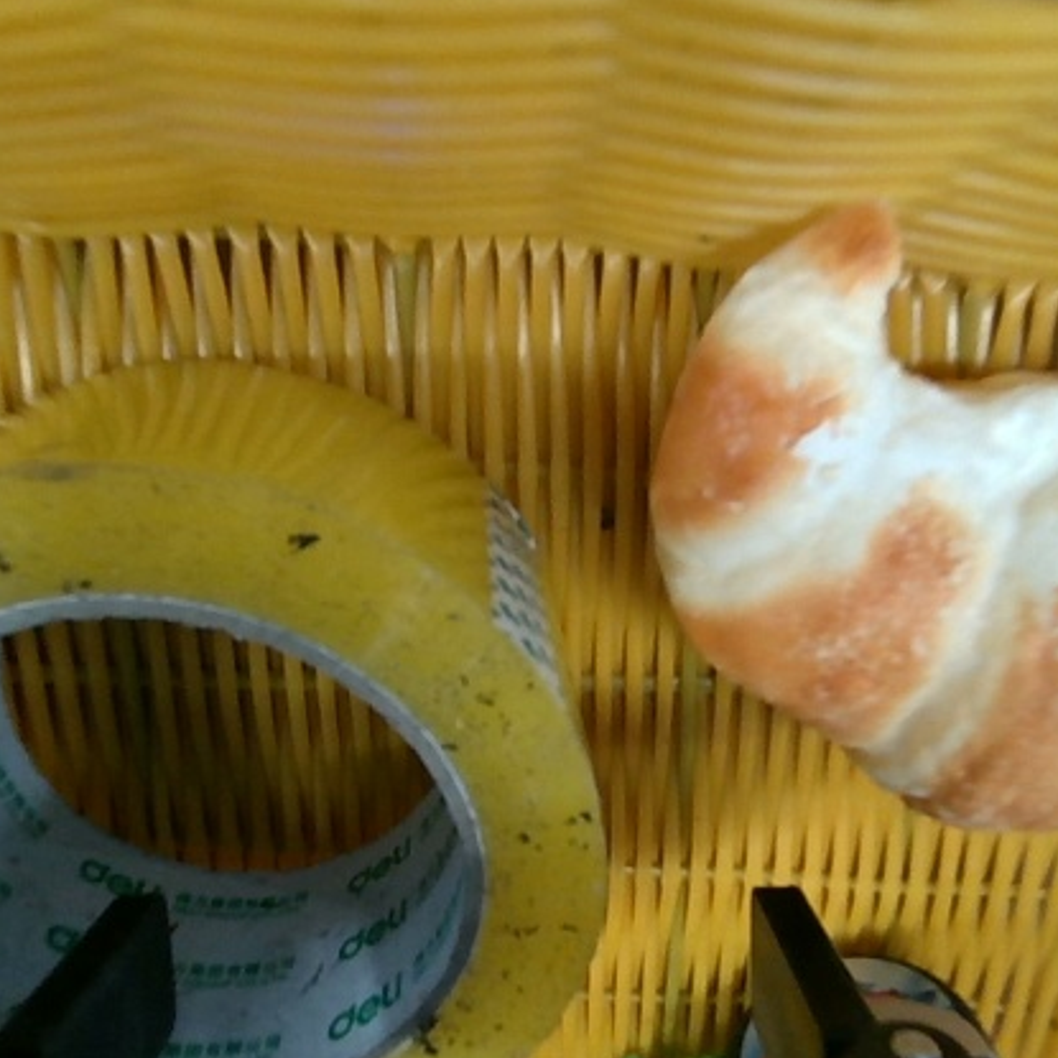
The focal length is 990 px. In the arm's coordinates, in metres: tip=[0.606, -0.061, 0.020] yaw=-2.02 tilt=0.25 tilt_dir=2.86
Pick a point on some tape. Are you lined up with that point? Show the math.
Tape: pixel (345, 618)
Where the gripper would land: (463, 903)
Gap right in the image ≈ -0.010 m
Gap up in the image ≈ 0.069 m
Image right, in the arm's axes = (cos(yaw), sin(yaw)) = (cos(-2.02), sin(-2.02)) = (-0.434, -0.901)
Image up, in the arm's axes = (-sin(yaw), cos(yaw)) = (0.901, -0.434)
Move = gap right × image right + gap up × image up = -0.010 × (-0.434, -0.901) + 0.069 × (0.901, -0.434) = (0.067, -0.021) m
Target = tip + move = (0.606, -0.061) + (0.067, -0.021) = (0.673, -0.082) m
Distance to move = √(0.067² + (-0.021)²) = 0.070 m
Lined up (within 0.02 m)? 0.070 ≥ 0.02, so no
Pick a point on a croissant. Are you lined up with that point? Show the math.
Croissant: pixel (982, 567)
Where the gripper would land: (463, 903)
Gap right in the image ≈ 0.066 m
Gap up in the image ≈ 0.068 m
Image right, in the arm's axes = (cos(yaw), sin(yaw)) = (cos(-2.02), sin(-2.02)) = (-0.434, -0.901)
Image up, in the arm's axes = (-sin(yaw), cos(yaw)) = (0.901, -0.434)
Move = gap right × image right + gap up × image up = 0.066 × (-0.434, -0.901) + 0.068 × (0.901, -0.434) = (0.033, -0.089) m
Target = tip + move = (0.606, -0.061) + (0.033, -0.089) = (0.639, -0.150) m
Distance to move = √(0.033² + (-0.089)²) = 0.095 m
Lined up (within 0.02 m)? 0.095 ≥ 0.02, so no
